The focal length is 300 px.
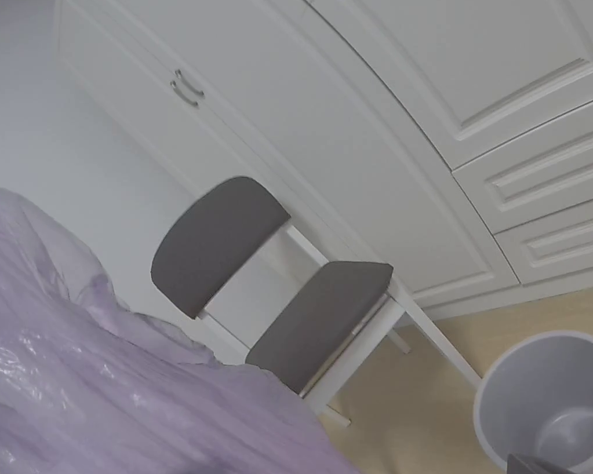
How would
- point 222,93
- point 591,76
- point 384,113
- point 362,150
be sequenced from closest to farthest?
point 591,76, point 384,113, point 362,150, point 222,93

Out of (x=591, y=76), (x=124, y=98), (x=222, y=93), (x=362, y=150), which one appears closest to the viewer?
(x=591, y=76)

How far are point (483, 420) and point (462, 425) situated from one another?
30.1 centimetres

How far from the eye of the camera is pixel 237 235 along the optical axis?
811mm

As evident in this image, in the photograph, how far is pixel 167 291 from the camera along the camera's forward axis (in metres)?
0.775

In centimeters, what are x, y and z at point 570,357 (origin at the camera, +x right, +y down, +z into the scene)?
(41.6, 16.4, 31.1)

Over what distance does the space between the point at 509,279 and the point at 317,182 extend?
0.573 meters

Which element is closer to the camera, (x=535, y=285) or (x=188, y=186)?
(x=535, y=285)

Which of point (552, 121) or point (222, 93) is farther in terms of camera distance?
point (222, 93)

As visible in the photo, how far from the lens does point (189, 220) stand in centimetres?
80.5

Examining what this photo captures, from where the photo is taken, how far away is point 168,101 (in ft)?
2.983

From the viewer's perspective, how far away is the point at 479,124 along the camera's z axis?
50.7 centimetres

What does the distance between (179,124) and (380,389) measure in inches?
42.19

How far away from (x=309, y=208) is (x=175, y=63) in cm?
56.1

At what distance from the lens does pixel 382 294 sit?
483mm

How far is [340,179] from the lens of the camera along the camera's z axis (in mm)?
772

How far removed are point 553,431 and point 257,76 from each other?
39.37 inches

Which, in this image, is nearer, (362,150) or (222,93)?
(362,150)

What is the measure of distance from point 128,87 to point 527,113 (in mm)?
1120

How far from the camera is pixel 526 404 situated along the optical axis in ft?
1.207

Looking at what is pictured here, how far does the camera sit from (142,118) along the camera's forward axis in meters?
1.021

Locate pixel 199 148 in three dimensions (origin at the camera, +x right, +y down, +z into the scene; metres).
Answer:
(-0.309, -0.285, 0.976)

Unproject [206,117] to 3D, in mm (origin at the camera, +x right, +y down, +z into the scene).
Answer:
(-264, -345, 876)
